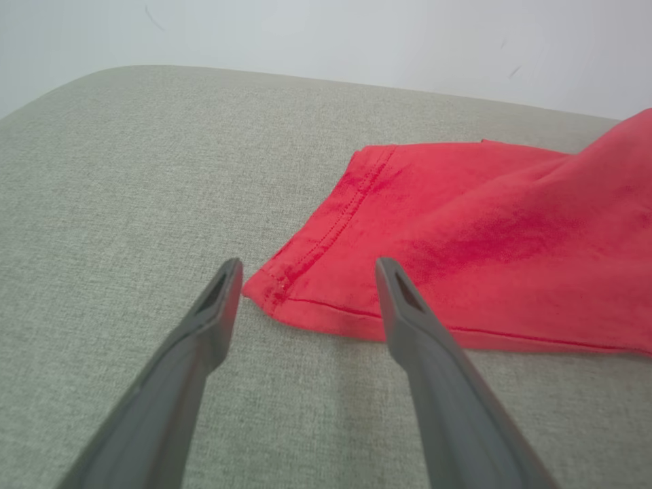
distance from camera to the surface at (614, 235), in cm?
19.7 cm
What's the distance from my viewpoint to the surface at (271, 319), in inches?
5.9 in
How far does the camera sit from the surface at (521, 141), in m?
0.288 m
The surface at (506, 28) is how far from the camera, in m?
0.496 m
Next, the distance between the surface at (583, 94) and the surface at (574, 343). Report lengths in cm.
57.0 cm
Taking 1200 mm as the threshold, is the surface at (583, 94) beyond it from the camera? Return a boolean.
false
